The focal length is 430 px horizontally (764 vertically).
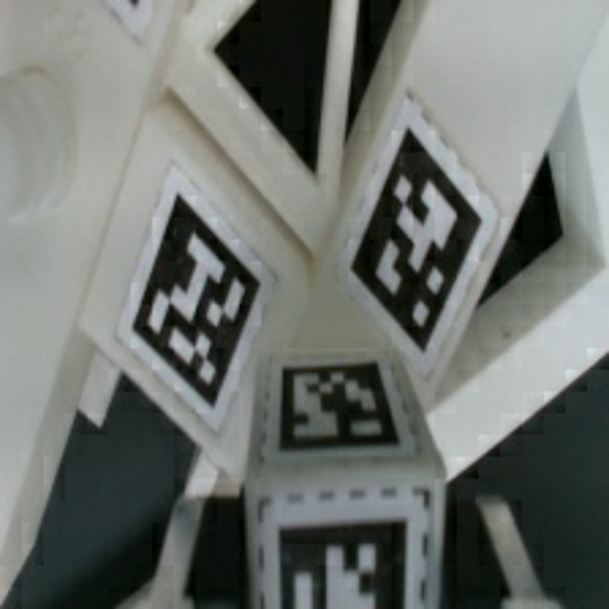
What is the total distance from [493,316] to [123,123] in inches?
6.21

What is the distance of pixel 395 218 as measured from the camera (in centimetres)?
9.0

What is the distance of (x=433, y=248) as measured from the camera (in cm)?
9.1

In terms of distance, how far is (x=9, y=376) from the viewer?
0.094 m

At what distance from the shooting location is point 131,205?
8.9 centimetres

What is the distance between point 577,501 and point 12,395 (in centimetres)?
23.8

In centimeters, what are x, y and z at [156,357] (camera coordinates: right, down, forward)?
(-3.4, 0.7, 9.5)

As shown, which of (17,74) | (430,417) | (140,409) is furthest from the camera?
(140,409)

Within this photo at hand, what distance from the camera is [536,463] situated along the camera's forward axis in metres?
0.211

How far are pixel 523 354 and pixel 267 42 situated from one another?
0.409 feet

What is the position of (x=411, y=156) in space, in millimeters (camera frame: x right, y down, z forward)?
(21, -17, 88)

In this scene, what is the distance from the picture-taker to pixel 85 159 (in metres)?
0.088

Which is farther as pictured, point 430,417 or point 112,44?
point 430,417

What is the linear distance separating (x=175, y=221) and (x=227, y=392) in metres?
0.024

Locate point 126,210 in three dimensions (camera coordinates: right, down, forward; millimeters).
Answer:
(-38, -10, 89)

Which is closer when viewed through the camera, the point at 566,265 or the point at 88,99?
the point at 88,99

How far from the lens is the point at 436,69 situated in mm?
85

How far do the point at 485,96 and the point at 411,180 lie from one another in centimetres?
1.7

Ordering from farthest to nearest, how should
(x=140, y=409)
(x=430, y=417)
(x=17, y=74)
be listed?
(x=140, y=409), (x=430, y=417), (x=17, y=74)

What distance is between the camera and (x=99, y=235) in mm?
90

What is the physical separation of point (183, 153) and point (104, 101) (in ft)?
0.053

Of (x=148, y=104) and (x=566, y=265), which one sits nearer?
(x=148, y=104)

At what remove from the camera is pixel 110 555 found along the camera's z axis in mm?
212
